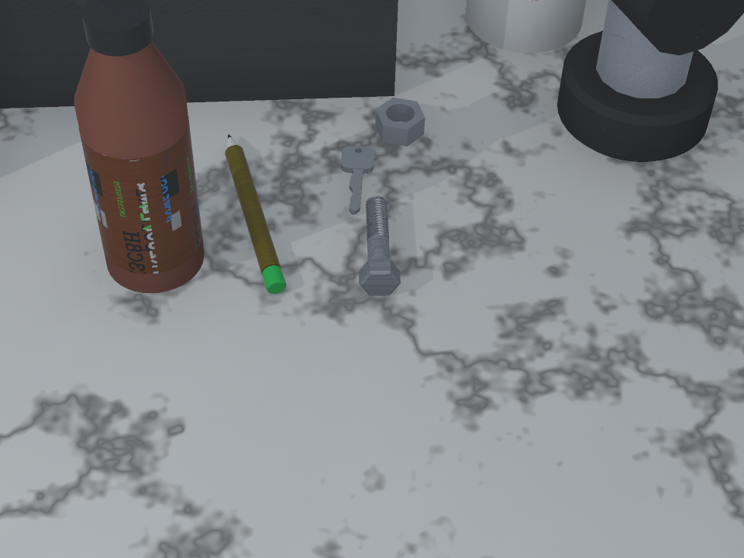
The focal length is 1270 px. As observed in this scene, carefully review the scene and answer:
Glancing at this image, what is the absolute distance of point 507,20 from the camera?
791 mm

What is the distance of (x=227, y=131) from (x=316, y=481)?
250 mm

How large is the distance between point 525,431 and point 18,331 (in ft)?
0.852

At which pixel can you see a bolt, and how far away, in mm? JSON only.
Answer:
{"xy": [379, 260], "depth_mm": 657}

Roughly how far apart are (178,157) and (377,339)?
135 millimetres

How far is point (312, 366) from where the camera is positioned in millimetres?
634

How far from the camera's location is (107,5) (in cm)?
56.7

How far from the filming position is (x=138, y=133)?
1.916ft

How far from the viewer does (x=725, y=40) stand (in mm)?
818

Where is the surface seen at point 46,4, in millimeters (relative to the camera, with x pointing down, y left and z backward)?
(-153, 181, -709)

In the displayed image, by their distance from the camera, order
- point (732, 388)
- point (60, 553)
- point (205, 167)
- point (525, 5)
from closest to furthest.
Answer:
point (60, 553)
point (732, 388)
point (205, 167)
point (525, 5)

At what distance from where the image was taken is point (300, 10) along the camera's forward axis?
724 millimetres

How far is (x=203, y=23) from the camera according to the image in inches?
28.57

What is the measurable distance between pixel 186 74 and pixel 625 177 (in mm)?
264

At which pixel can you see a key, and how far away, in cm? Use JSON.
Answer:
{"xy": [358, 167], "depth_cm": 72.7}

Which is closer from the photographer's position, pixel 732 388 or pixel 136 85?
pixel 136 85

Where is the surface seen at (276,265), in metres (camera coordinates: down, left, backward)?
(-0.007, 0.050, -0.667)

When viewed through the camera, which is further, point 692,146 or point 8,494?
point 692,146

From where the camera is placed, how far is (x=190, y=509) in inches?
22.74
